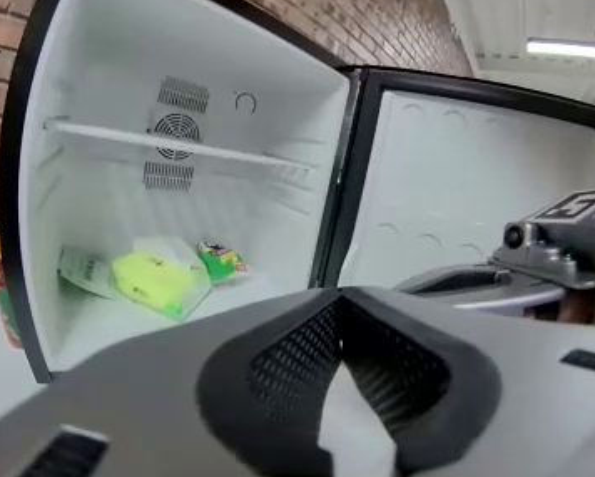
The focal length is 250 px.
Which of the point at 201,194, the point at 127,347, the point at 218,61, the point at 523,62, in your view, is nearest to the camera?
the point at 127,347

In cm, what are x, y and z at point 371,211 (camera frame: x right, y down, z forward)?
(10.8, -3.7, 35.9)

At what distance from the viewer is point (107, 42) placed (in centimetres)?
24.3

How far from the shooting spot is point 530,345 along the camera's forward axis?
0.053 meters

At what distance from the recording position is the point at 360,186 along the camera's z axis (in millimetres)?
352

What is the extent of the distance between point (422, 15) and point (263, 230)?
1.531m

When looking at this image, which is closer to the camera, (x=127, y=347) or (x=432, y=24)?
(x=127, y=347)

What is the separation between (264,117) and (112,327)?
435 mm

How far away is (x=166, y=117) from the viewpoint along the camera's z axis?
1.214 feet

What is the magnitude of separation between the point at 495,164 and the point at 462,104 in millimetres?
99

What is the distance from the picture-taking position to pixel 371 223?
364 millimetres

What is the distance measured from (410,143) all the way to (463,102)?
0.320ft

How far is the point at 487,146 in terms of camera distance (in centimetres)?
28.0

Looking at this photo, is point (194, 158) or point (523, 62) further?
point (523, 62)

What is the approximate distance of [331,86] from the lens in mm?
346

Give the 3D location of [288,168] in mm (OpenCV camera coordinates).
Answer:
(-18, -126, 448)

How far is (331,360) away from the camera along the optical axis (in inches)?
4.40

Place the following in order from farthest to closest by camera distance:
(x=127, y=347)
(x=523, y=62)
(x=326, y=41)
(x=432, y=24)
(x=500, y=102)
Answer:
(x=523, y=62) → (x=432, y=24) → (x=326, y=41) → (x=500, y=102) → (x=127, y=347)

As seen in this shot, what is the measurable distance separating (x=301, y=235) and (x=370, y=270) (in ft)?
0.420

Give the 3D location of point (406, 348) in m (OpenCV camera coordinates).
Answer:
(0.033, 0.036, 0.076)

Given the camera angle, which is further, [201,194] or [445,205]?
[201,194]

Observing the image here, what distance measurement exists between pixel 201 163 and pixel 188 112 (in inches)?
3.70

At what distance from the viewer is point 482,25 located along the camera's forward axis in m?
1.472
